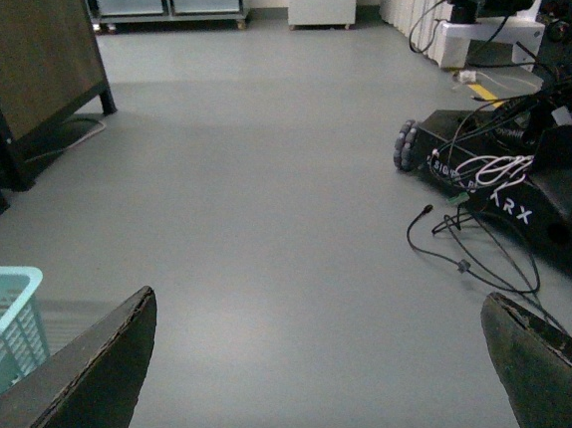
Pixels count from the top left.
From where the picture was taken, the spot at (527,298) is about 78 cm away.
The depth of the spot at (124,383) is 8 cm.
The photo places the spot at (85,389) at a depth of 7 cm.
